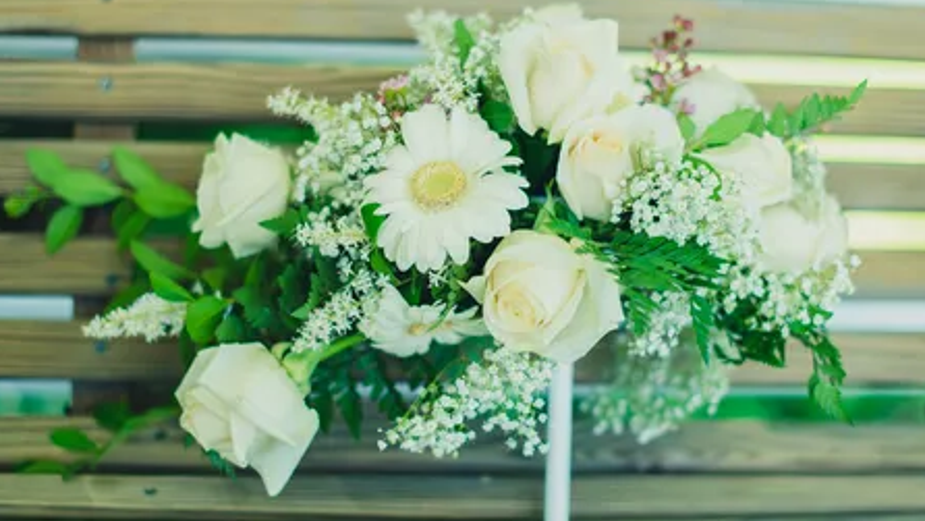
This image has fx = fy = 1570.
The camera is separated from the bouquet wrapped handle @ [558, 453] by 90.2cm.
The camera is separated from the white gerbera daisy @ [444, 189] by 79.1cm.
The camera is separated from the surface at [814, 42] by 102.8cm.
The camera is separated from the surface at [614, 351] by 97.2cm.
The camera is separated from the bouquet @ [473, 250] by 82.4cm.
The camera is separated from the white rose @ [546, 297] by 76.5cm.
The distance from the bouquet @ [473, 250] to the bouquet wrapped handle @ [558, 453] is 14.8cm.
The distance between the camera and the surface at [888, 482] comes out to 100.2cm.
